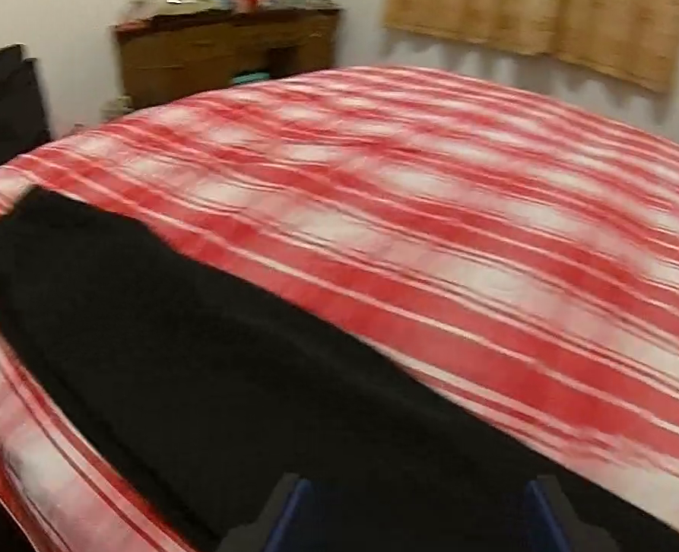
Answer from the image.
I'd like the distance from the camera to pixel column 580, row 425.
About 24.3 cm.
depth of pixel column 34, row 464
About 21.6 cm.
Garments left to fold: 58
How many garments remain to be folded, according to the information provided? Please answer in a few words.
58 garments
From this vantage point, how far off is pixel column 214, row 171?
About 58.6 cm.
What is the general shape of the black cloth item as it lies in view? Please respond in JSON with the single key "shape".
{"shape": "long strip"}
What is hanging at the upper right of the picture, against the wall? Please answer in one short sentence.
It is a yellowish-brown curtain.
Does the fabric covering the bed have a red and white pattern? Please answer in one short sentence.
Yes, the fabric covering the bed has a red and white pattern.
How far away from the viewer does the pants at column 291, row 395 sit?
About 25.9 cm.
